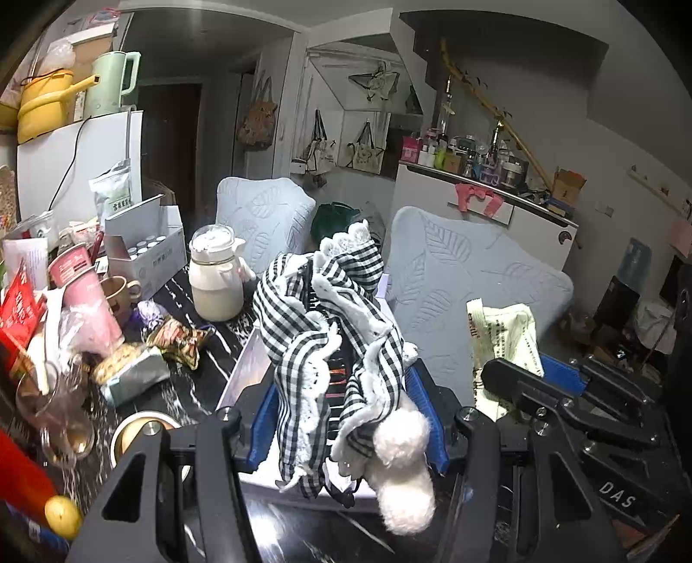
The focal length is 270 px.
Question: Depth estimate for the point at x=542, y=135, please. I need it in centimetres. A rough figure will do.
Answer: Around 117 centimetres.

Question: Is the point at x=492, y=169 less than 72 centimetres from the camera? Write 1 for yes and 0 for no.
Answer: 0

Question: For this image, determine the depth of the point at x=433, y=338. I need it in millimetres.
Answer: Around 574 millimetres.

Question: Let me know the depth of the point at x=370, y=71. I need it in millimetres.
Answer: Around 1793 millimetres.

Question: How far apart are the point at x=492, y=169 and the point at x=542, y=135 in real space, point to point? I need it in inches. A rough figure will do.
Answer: Around 20 inches.

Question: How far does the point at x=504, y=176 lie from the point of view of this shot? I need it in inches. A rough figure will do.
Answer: Around 52 inches.

